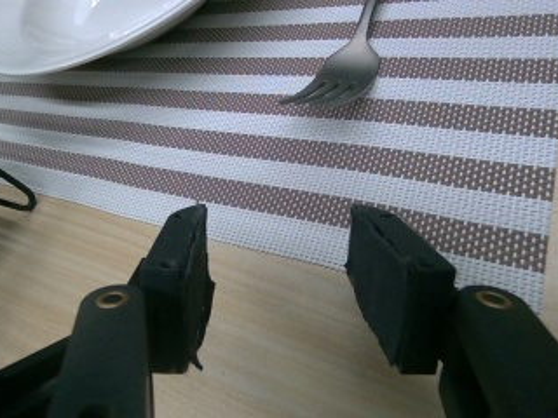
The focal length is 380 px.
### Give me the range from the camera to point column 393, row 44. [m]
Roughly 0.163 m.

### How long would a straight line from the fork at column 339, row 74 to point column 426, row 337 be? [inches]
Around 4.5 in.

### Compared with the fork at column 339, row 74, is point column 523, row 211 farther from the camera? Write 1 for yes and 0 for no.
0

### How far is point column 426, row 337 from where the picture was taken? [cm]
The camera is 7.3 cm from point column 426, row 337.

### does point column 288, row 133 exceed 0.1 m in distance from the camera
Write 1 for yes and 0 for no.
1

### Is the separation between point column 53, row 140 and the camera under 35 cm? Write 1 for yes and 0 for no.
1

